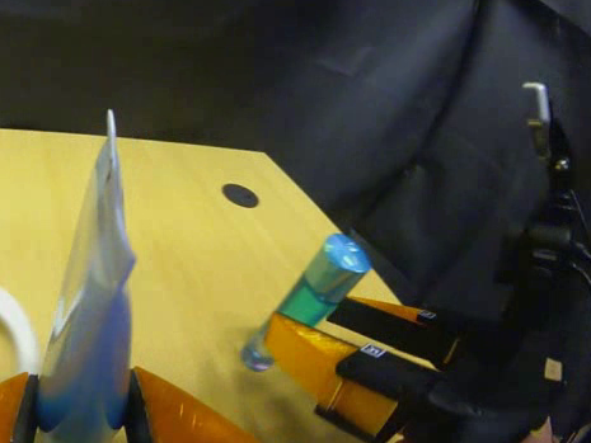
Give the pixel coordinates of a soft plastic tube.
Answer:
(92, 301)

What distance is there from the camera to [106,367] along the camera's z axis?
0.320ft

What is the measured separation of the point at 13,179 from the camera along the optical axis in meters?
0.33

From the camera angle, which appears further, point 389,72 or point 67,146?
point 389,72

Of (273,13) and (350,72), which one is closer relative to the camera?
(273,13)

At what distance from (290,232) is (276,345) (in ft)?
0.87

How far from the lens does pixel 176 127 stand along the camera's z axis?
53.3cm

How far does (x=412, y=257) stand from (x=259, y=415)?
638 mm

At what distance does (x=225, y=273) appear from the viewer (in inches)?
15.11

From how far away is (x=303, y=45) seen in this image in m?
0.56

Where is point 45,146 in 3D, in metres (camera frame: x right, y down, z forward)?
(-0.289, -0.104, 0.399)

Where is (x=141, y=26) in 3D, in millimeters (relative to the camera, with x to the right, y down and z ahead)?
(-157, -264, 401)

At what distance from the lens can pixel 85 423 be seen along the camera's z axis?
101mm

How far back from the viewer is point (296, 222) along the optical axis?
20.91 inches

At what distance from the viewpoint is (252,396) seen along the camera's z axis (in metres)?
0.29

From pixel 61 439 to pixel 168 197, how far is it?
1.196 feet

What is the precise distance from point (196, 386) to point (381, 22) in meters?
0.66

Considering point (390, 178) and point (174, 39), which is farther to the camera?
point (390, 178)
